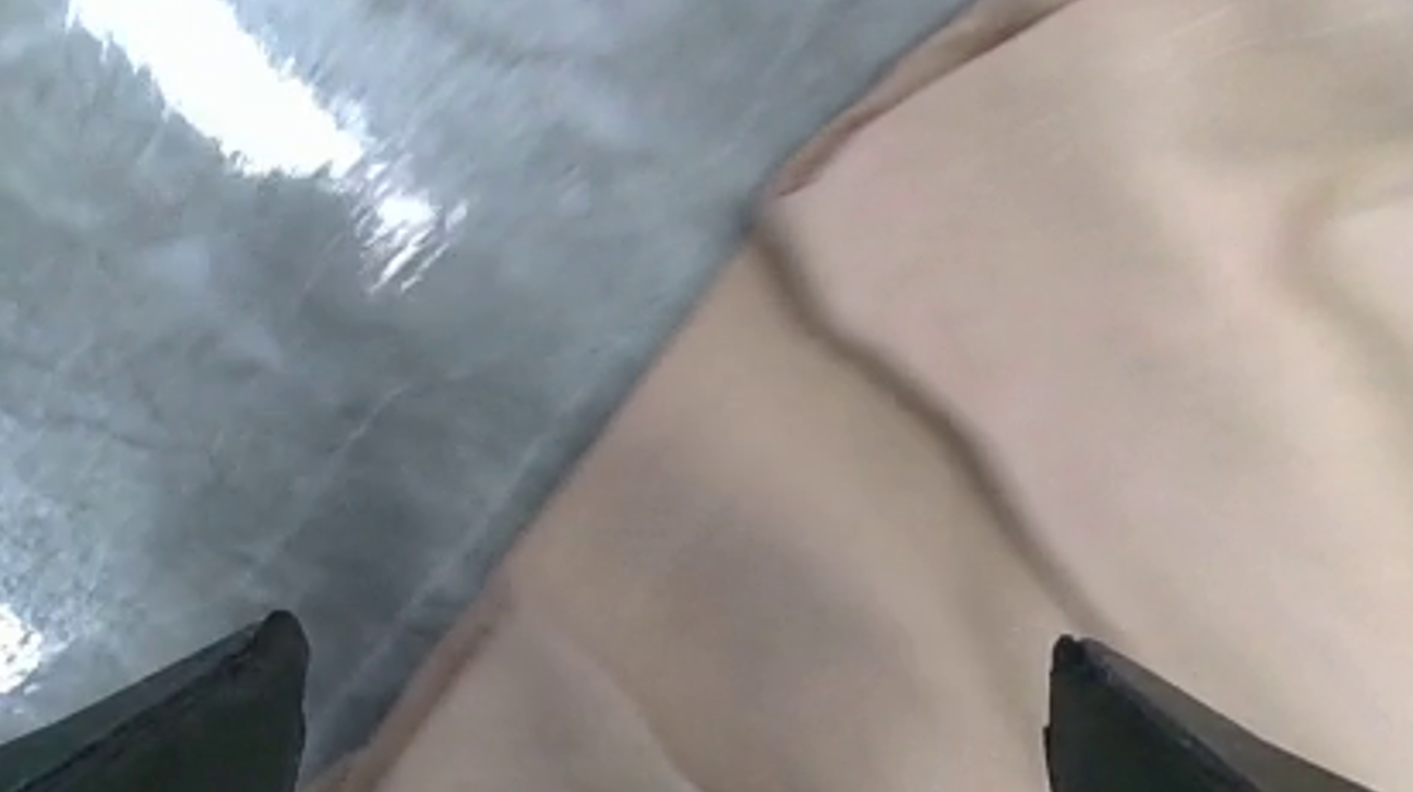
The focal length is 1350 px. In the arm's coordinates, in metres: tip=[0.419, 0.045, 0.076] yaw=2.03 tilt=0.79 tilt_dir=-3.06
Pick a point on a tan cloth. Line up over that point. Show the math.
Tan cloth: pixel (1123, 337)
Spot straight below the gripper: (541, 550)
Offset right in the picture ~ 0.105 m
Offset up in the picture ~ 0.033 m
Picture right, in the arm's axes = (cos(yaw), sin(yaw)) = (cos(2.03), sin(2.03)) = (-0.443, 0.896)
Picture up, in the arm's axes = (-sin(yaw), cos(yaw)) = (-0.896, -0.443)
Move = offset right * picture right + offset up * picture up = 0.105 * (-0.443, 0.896) + 0.033 * (-0.896, -0.443) = (-0.076, 0.079) m
Goal = tip + move = (0.419, 0.045) + (-0.076, 0.079) = (0.343, 0.124) m
Length of the move = sqrt((-0.076)**2 + 0.079**2) = 0.110 m
Lined up to begin with (within 0.02 m)? 0.110 >= 0.02, so no
